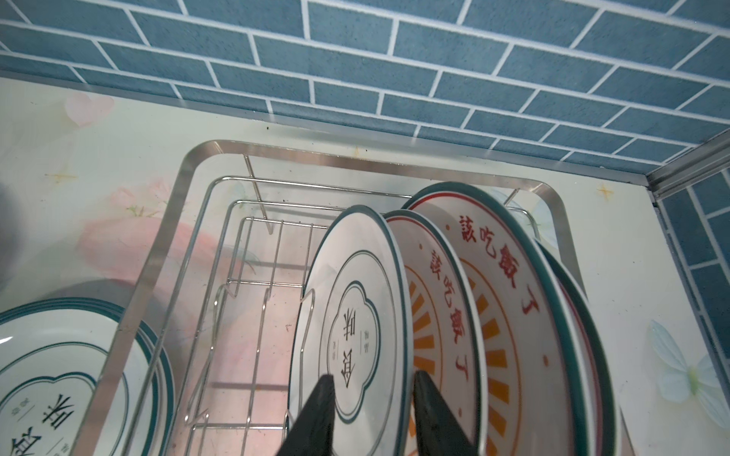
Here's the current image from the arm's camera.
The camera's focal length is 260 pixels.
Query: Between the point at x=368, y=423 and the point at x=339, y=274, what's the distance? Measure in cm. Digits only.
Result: 9.6
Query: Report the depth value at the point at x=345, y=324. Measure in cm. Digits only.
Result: 17.8
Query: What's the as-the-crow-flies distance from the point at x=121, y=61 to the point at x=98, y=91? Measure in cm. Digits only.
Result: 6.8
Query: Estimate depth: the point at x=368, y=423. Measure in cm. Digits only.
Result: 12.9
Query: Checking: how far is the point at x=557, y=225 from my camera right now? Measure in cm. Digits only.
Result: 22.2
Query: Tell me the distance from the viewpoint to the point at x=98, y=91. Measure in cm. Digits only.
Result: 35.0
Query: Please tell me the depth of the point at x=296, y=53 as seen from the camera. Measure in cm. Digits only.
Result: 29.9
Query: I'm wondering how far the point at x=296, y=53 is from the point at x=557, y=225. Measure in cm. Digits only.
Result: 32.3
